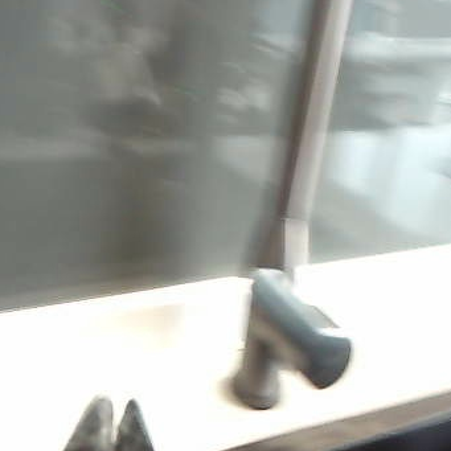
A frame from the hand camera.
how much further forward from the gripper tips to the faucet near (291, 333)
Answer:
8.5 inches.
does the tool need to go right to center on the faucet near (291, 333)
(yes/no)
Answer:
Yes.
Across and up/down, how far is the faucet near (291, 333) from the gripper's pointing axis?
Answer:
3.1 inches to the right, 7.3 inches down.
